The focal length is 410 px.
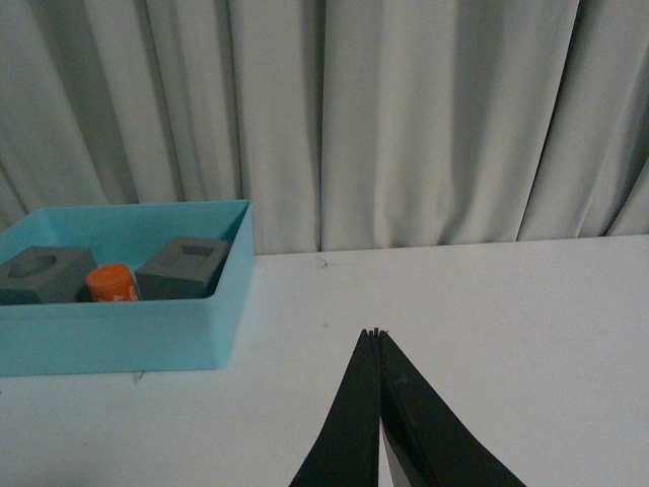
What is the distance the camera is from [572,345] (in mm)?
464

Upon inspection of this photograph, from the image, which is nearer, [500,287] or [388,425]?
[388,425]

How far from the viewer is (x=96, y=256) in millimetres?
621

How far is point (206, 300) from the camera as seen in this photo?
0.381m

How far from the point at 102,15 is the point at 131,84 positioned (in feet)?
0.248

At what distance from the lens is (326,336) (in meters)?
0.486

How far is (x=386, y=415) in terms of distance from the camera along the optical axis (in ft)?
0.267

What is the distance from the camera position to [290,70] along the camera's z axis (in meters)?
0.500

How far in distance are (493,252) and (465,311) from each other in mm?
166

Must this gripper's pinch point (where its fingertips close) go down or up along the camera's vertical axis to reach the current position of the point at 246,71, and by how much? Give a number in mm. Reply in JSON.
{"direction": "up", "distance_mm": 236}

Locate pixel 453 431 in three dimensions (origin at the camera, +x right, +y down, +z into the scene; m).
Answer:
(0.021, 0.030, 0.066)

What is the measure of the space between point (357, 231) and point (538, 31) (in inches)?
13.61

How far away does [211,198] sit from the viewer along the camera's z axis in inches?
23.09

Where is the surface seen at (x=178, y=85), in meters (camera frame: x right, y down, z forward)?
(-0.182, -0.202, 0.498)

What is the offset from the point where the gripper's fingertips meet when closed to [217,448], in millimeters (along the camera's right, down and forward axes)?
(-106, 160, 264)

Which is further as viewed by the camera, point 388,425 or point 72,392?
point 72,392

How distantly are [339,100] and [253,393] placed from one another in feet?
1.183

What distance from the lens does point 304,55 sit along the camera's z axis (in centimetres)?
49.7

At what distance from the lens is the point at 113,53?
471mm

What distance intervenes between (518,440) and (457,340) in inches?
5.19

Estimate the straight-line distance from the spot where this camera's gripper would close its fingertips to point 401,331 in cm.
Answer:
40.8

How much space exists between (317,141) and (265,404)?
1.127 feet

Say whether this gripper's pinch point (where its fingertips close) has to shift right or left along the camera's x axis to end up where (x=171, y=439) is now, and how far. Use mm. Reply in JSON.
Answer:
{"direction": "left", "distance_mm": 150}

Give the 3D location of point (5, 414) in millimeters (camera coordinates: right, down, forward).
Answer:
(-318, 165, 398)

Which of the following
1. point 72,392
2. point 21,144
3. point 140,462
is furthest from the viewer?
point 21,144

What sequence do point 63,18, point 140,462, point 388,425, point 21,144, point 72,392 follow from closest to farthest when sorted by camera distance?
point 388,425 < point 140,462 < point 72,392 < point 63,18 < point 21,144

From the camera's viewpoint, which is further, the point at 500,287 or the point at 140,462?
the point at 500,287
